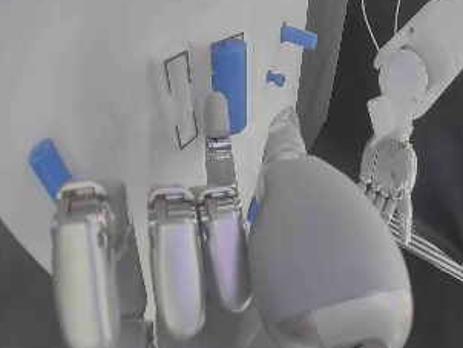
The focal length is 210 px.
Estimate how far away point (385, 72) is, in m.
0.264
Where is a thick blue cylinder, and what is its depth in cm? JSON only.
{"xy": [229, 55], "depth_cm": 14.1}
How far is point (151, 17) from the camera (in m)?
0.101
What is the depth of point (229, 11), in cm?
15.5
